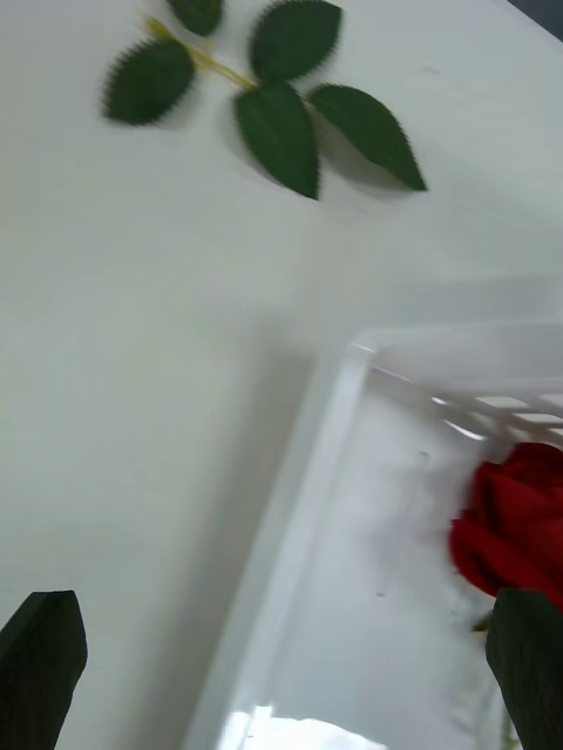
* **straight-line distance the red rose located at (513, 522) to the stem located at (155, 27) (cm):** 26.7
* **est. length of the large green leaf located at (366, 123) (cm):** 6.5
